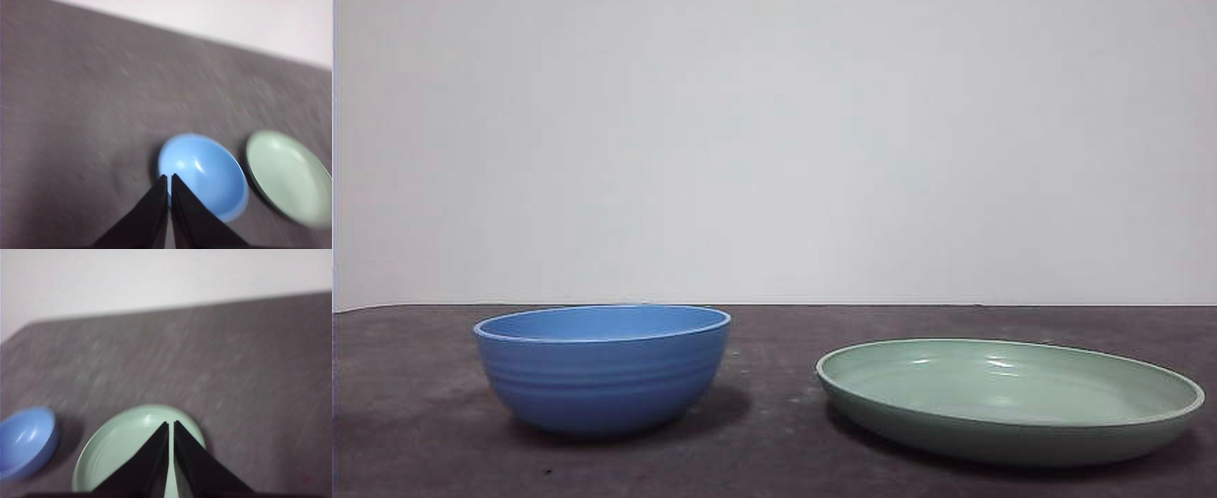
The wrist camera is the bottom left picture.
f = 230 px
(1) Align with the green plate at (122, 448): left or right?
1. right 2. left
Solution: 2
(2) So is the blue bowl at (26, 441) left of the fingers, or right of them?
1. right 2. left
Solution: 2
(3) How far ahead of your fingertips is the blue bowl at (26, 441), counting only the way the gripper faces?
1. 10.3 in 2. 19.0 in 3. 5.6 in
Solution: 1
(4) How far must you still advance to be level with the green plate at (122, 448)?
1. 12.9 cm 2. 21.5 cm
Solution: 2
